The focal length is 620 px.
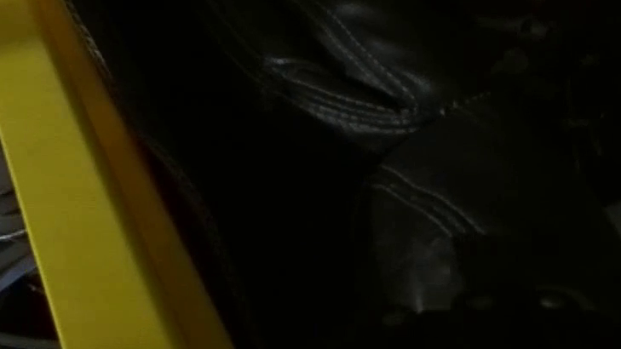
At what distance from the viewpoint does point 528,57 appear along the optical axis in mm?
835

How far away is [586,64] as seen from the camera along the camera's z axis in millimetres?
797

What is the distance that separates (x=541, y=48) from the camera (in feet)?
2.679

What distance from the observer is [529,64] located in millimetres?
840

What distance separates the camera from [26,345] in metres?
0.698

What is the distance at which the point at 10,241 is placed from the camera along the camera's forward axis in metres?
0.824

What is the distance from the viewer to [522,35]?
81.4cm

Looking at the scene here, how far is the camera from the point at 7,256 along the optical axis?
80.6 cm
